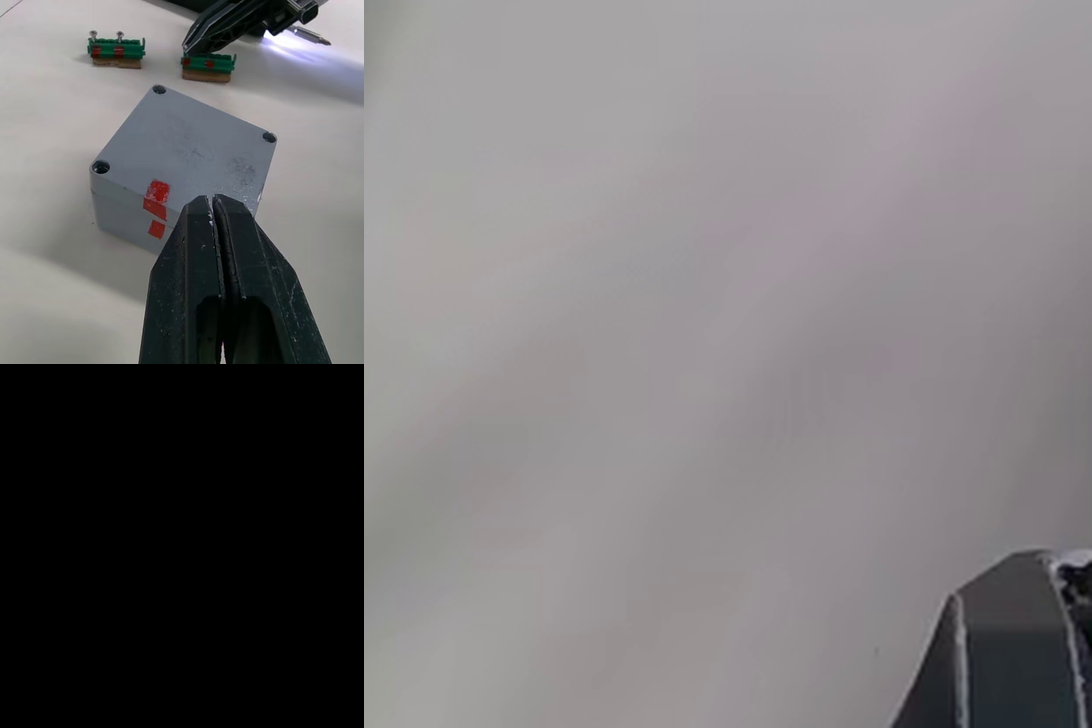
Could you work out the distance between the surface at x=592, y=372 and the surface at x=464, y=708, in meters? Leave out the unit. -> 0.036
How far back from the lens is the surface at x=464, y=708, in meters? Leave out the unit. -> 0.128
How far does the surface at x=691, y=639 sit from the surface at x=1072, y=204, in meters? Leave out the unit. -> 0.059
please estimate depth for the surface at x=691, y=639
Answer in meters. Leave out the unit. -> 0.127
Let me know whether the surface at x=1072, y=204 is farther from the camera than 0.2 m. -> no
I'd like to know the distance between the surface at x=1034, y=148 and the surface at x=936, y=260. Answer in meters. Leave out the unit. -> 0.017
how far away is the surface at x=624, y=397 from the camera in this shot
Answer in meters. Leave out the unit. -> 0.141
